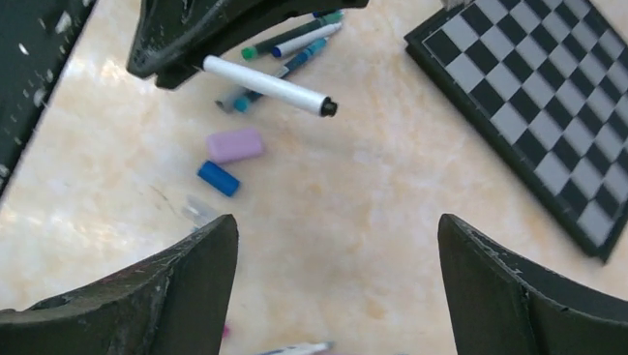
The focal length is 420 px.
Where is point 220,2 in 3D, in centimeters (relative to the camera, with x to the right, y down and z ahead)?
(-4.3, -8.1, 19.6)

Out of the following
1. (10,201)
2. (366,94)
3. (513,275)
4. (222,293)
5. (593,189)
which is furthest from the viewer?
(593,189)

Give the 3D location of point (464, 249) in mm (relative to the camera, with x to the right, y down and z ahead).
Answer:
(42, 20, 115)

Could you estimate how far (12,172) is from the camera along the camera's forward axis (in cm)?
29.8

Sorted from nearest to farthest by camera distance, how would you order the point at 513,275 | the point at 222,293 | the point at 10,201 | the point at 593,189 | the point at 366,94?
the point at 513,275
the point at 222,293
the point at 10,201
the point at 366,94
the point at 593,189

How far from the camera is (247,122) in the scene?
1.185 ft

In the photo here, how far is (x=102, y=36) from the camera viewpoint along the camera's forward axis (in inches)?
13.65

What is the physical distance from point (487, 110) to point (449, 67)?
60 millimetres

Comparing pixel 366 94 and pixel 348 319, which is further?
pixel 366 94

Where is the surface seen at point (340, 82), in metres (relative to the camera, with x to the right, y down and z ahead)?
(0.026, -0.091, 0.402)

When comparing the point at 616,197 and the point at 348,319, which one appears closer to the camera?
the point at 348,319

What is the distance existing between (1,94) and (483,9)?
1.535 ft

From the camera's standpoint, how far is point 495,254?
0.344ft

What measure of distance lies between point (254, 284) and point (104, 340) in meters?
0.259

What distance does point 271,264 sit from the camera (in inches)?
13.00

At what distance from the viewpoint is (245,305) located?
0.315 meters

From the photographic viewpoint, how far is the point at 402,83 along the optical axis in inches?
16.75

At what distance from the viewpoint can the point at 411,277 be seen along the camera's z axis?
0.362 meters

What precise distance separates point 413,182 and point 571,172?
191 mm

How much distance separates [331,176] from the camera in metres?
0.369

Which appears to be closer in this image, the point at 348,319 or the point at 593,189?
the point at 348,319

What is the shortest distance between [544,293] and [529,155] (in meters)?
0.391

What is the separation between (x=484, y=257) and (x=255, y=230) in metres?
0.250
